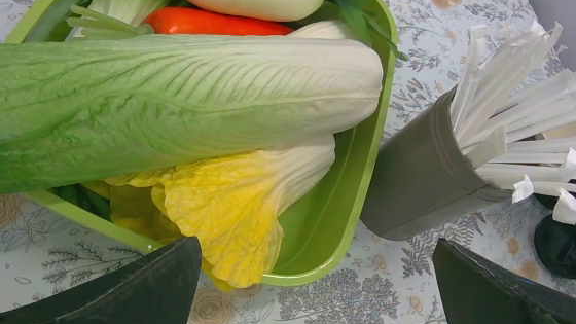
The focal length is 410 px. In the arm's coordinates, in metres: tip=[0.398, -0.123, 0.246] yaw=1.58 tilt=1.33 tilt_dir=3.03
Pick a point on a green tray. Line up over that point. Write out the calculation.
Green tray: at (319, 223)
Spot straight below the gripper: (203, 321)
Error right in the picture ~ 0.089 m
Error up in the picture ~ 0.089 m
Picture right, in the arm's axes = (cos(yaw), sin(yaw)) = (cos(1.58), sin(1.58)) = (-0.009, 1.000)
Picture up, in the arm's axes = (-sin(yaw), cos(yaw)) = (-1.000, -0.009)
Move = error right * picture right + error up * picture up = 0.089 * (-0.009, 1.000) + 0.089 * (-1.000, -0.009) = (-0.090, 0.088) m
New position = tip + move = (0.398, -0.123) + (-0.090, 0.088) = (0.308, -0.035) m
Length of the move = sqrt((-0.090)**2 + 0.088**2) = 0.126 m
Lined up already (within 0.02 m)? 0.126 >= 0.02, so no
